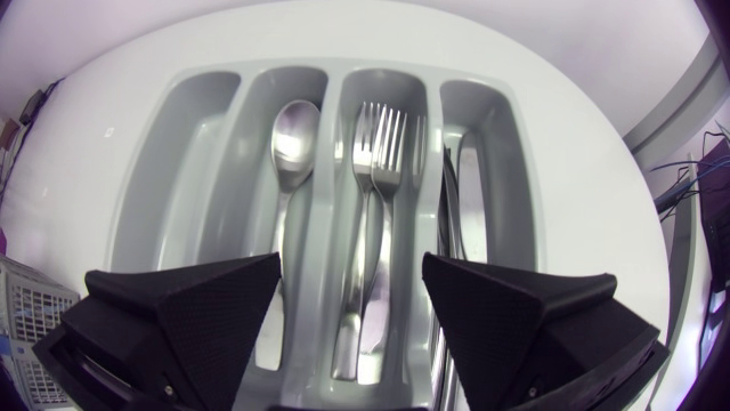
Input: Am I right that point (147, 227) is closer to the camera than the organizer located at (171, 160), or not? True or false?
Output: true
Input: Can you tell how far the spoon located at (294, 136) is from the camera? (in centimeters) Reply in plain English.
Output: Around 18.2 cm.
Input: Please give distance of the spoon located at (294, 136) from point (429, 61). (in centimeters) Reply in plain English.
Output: Somewhere around 17.7 cm.
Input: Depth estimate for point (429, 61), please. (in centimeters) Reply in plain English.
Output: Estimated at 25.2 cm.
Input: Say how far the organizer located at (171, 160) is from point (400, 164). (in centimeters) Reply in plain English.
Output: approx 19.2 cm
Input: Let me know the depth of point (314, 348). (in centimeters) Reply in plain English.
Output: Somewhere near 12.4 cm.
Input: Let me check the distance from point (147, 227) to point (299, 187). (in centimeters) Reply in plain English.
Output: Straight line: 13.1 cm.
